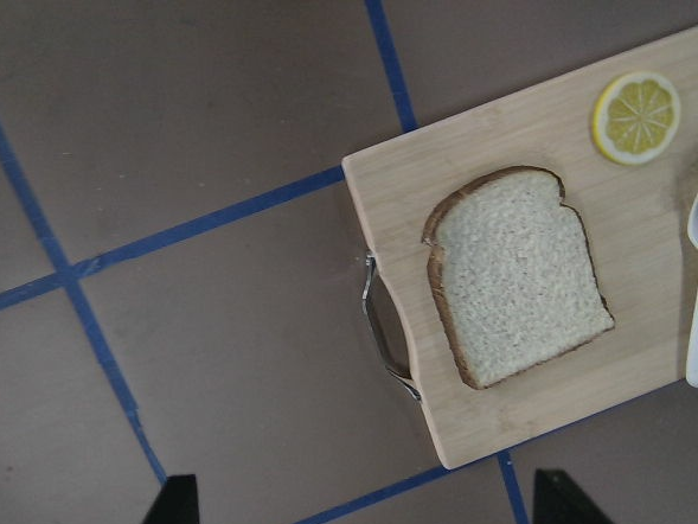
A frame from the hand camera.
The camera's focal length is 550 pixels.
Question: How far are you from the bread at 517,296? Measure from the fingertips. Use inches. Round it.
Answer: 9

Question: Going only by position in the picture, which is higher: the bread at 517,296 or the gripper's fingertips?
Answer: the bread at 517,296

